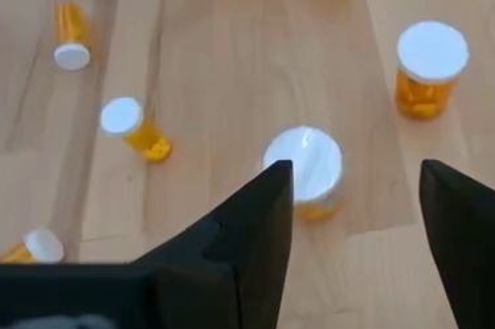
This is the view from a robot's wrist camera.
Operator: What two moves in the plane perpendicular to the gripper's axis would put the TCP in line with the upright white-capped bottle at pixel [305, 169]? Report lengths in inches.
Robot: 0.6 in to the left, then 2.5 in down
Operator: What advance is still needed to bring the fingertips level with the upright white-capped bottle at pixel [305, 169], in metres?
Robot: About 0.117 m
